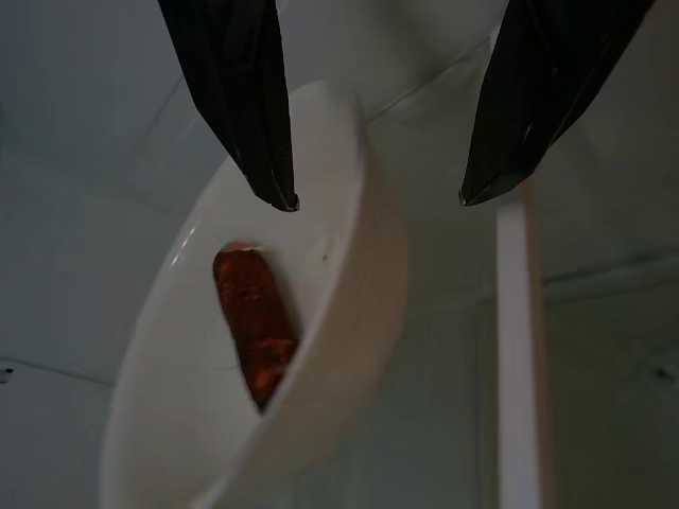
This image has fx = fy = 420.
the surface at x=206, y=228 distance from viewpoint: 24.2 cm.
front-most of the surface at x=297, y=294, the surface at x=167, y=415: The surface at x=297, y=294.
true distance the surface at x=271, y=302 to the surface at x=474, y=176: 9.8 cm.
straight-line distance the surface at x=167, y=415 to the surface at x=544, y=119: 20.6 cm.
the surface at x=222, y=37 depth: 6.3 cm.
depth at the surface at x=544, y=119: 7.2 cm.
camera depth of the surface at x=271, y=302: 16.7 cm.
